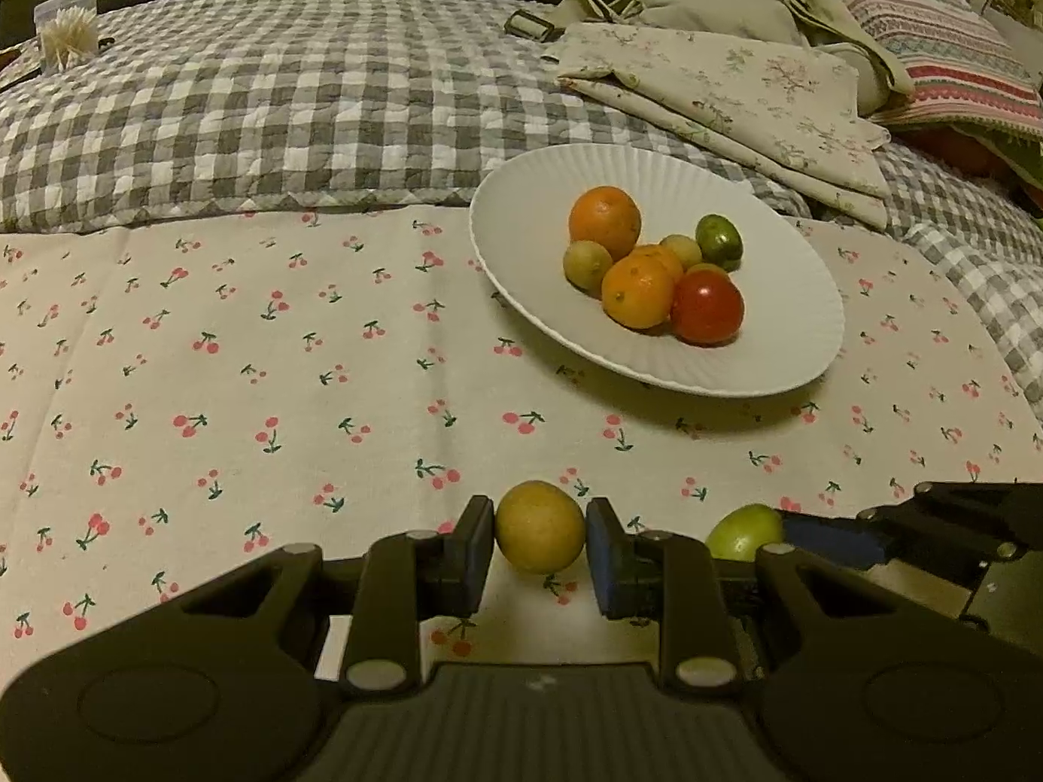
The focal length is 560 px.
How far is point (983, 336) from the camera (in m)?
0.32
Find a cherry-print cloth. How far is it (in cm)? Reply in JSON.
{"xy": [169, 403], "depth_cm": 21.4}
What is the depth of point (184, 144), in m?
0.28
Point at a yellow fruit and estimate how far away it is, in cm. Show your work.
Position in the image: (537, 522)
Edge pixels: (535, 573), (544, 481)
Apparent size = √((544 - 535)² + (573 - 481)²) = 92 px
Actual size ≈ 2.5 cm
Distance from the camera = focal length × actual size / apparent size = 560 × 2.5 / 92 = 15.2 cm
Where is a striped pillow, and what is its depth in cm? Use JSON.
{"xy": [968, 77], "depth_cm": 43.2}
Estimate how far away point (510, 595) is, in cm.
19.2
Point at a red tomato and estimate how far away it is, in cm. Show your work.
Position in the image: (708, 305)
Edge pixels: (707, 270), (707, 344)
Apparent size = 344 - 270 = 74 px
Actual size ≈ 3.6 cm
Distance from the camera = focal length × actual size / apparent size = 560 × 3.6 / 74 = 27.2 cm
